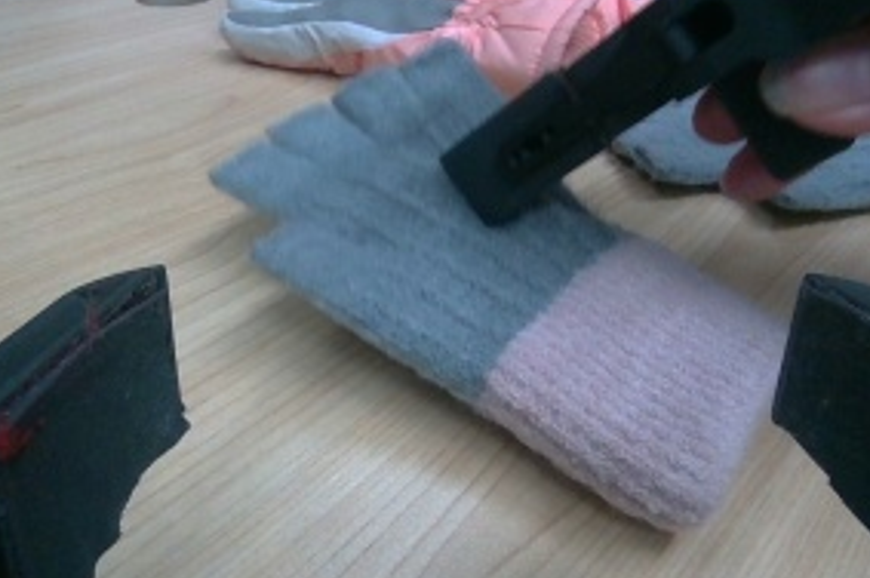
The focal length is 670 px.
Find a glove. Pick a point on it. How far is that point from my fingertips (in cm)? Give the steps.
Where the fingertips would meet: at (475, 315), depth ≈ 11.2 cm
Glove: at (542, 315), depth ≈ 16.0 cm
Ahead = object depth - fingertip depth = 16.0 - 11.2 = 4.8 cm
Right of the fingertips ≈ 2.1 cm
Down from the fingertips ≈ 0.3 cm
Straight-line distance = sqrt(ahead^2 + right^2 + down^2) = sqrt(4.8^2 + 2.1^2 + 0.3^2) = 5.2 cm
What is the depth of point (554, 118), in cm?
15.2
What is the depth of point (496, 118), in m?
0.16
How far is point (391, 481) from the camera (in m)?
0.15
